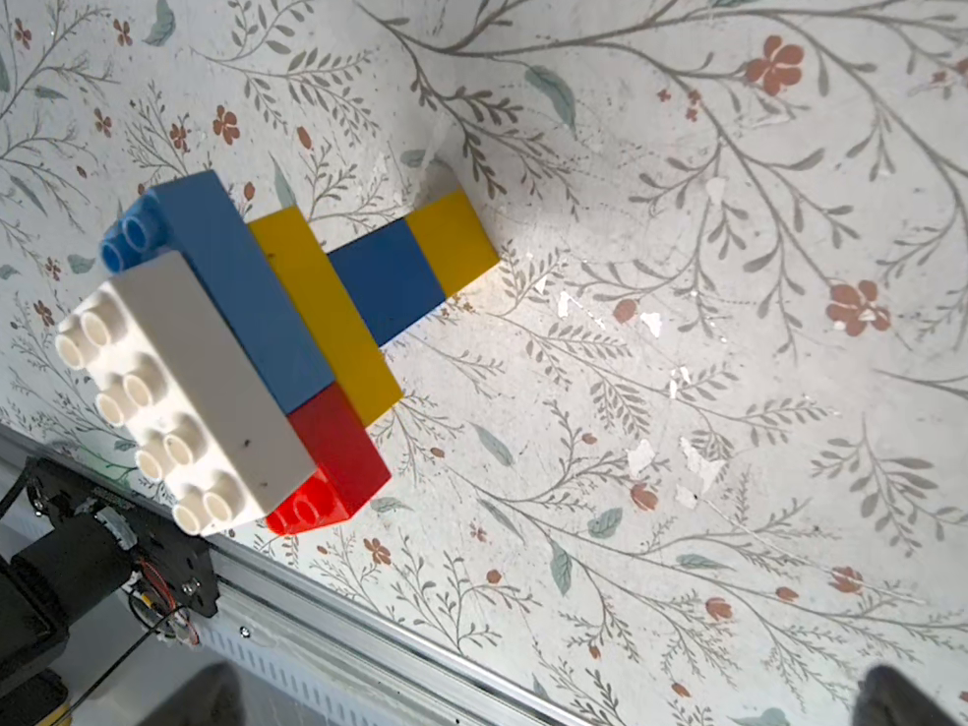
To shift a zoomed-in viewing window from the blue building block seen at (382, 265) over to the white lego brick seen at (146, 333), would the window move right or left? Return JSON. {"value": "left"}
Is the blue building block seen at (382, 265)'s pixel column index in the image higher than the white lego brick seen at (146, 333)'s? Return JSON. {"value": "yes"}
